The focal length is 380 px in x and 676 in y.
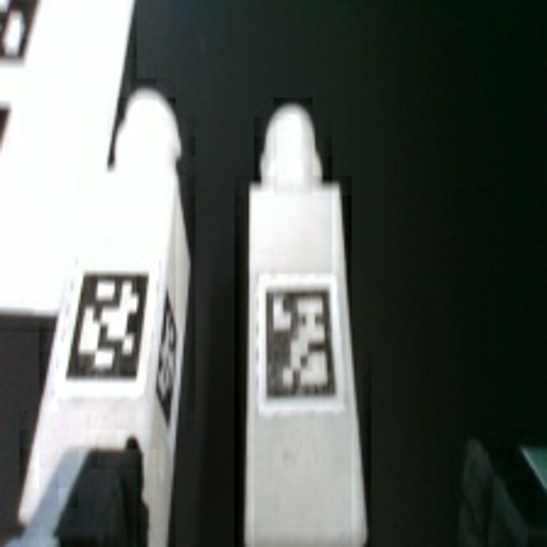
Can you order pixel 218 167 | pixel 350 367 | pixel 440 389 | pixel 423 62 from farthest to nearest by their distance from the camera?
pixel 423 62 > pixel 218 167 > pixel 440 389 > pixel 350 367

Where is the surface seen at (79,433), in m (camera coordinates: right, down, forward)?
(-0.051, 0.024, 0.100)

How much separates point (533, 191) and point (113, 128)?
0.18 metres

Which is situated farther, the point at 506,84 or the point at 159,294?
the point at 506,84

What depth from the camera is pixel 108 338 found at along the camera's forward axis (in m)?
0.11

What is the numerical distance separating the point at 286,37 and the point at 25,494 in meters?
0.15

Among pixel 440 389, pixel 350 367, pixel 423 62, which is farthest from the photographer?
pixel 423 62

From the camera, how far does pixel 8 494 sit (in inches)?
4.88

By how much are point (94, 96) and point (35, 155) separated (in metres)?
0.03

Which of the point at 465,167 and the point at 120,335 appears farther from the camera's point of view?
the point at 465,167

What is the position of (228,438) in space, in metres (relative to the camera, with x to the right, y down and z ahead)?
(-0.017, 0.033, 0.132)

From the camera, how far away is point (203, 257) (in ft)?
0.50

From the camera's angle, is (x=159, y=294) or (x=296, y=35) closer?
(x=159, y=294)

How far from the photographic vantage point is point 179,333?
136 millimetres

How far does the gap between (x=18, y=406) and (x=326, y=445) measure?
10.6cm

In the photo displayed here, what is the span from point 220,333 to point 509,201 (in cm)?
12.5

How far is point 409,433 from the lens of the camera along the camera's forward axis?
134 millimetres

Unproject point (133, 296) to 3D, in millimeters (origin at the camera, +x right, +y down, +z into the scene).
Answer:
(-42, 5, 113)

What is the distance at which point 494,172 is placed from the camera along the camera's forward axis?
170 millimetres

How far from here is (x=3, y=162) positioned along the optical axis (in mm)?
163

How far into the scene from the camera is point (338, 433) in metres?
0.10

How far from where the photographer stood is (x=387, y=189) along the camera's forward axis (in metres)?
0.17

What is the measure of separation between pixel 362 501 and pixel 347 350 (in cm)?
2.3
